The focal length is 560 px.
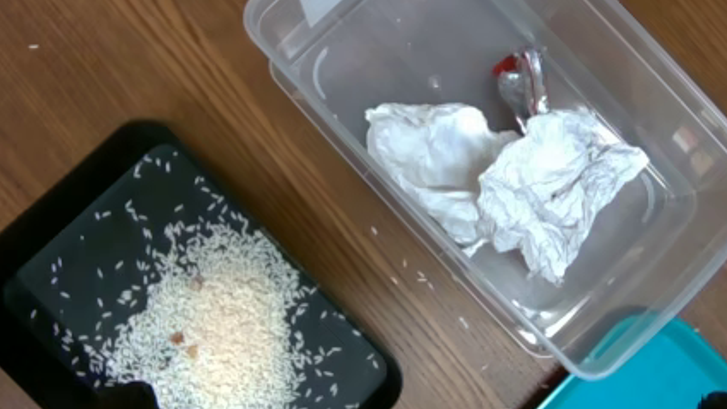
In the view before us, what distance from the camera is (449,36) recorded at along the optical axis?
0.444 m

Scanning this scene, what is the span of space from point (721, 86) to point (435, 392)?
0.349m

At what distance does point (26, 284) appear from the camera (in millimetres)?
430

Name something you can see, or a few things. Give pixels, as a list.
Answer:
- clear tub [308,11]

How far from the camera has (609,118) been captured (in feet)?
1.423

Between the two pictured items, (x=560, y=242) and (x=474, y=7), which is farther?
(x=474, y=7)

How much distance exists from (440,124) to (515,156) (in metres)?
0.063

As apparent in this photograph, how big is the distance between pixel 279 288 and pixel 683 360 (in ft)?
1.059

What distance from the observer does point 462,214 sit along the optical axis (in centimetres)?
37.8

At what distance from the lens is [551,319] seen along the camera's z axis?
42.1 cm

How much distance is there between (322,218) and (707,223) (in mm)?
293

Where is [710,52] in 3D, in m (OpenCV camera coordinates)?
(0.296, -0.130, 0.443)

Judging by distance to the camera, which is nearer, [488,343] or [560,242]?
[560,242]

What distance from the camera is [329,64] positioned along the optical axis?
442 mm

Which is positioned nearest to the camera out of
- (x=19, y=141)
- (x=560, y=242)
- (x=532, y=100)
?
(x=560, y=242)

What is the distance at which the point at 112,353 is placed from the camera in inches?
16.69

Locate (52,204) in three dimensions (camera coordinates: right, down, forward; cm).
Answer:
(-22.5, 0.0, 43.2)

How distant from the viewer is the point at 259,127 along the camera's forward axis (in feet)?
1.450
